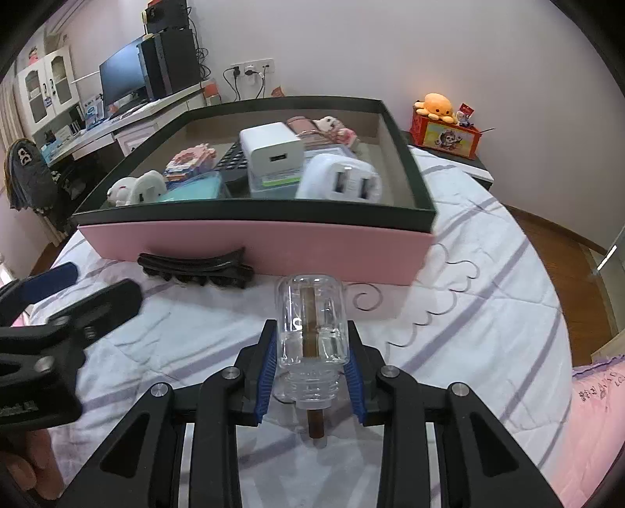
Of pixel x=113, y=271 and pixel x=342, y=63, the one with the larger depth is pixel x=342, y=63.
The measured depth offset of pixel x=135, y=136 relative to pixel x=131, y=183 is 61.9 centimeters.
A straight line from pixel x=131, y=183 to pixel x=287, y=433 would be 21.3 centimeters long.
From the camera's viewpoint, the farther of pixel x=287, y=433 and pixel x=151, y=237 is pixel x=151, y=237.
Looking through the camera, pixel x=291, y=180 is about 16.1 centimeters away.
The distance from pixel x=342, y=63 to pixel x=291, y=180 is 120.5 centimeters.
